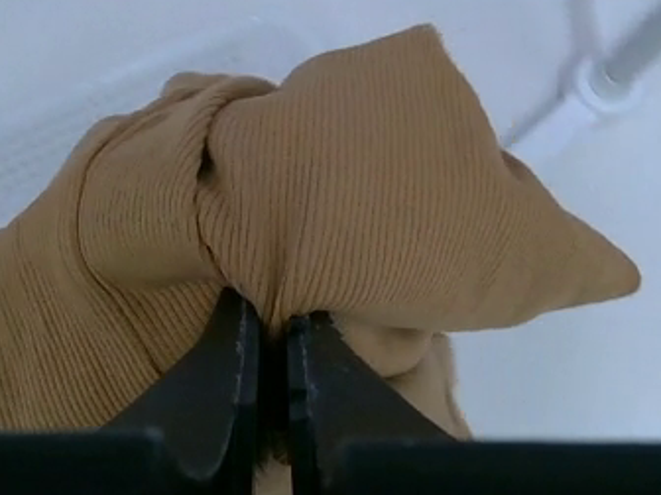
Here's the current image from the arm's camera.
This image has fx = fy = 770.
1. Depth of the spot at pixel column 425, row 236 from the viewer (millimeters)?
130mm
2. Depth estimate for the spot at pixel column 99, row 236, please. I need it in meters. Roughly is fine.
0.13m
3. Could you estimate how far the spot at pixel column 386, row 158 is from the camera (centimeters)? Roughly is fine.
13cm
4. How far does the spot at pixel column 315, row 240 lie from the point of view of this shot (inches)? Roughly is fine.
5in
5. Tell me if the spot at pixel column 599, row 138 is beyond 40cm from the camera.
yep
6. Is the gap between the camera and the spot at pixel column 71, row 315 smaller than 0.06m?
nope
